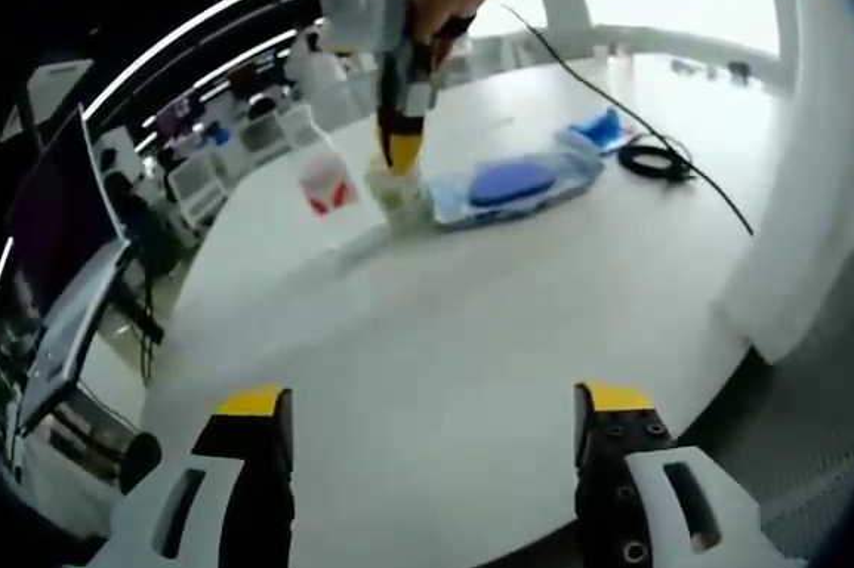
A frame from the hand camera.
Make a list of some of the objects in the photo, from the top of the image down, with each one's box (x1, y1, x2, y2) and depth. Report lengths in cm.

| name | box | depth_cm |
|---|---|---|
| clear bottle | [608, 43, 638, 130] | 70.7 |
| black monitor | [228, 64, 277, 102] | 256.1 |
| clear bottle | [278, 104, 360, 247] | 30.8 |
| white chair | [240, 112, 289, 167] | 238.3 |
| blue wet wipes pack | [426, 130, 604, 229] | 35.8 |
| white chair | [167, 151, 228, 229] | 220.6 |

